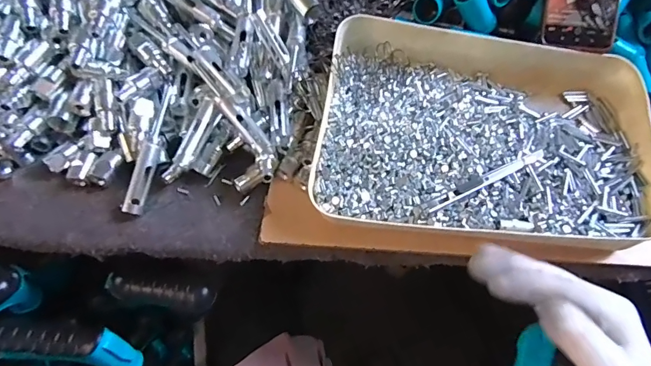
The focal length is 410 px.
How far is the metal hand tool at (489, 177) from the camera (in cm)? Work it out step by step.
Edges: (421, 212), (543, 151)
True size parallel to the image plane ≈ 12.6 cm
Size in the image = √((543 − 421)² + (212 − 151)²) = 136 px
Depth = focal length × true size / size in the image = 410 × 12.6 / 136 = 38.0 cm
